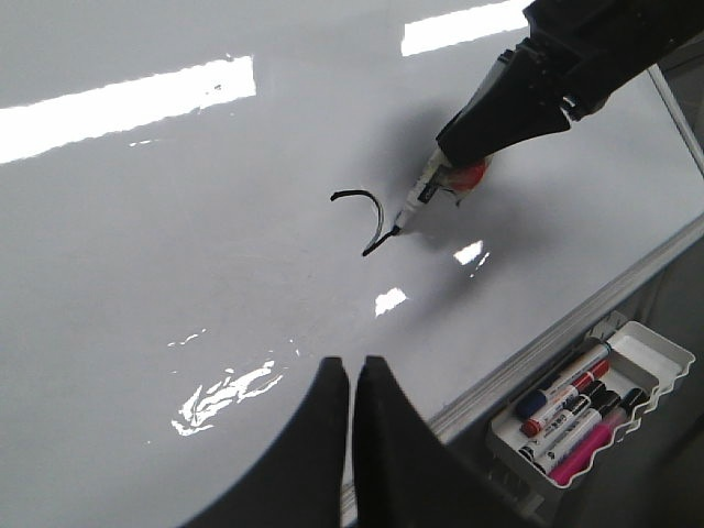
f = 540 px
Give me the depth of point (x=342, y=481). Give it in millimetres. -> 70 mm
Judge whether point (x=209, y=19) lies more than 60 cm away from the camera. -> nope
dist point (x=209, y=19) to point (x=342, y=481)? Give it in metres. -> 0.327 m
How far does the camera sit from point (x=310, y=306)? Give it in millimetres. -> 325 mm
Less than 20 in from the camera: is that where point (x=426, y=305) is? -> yep
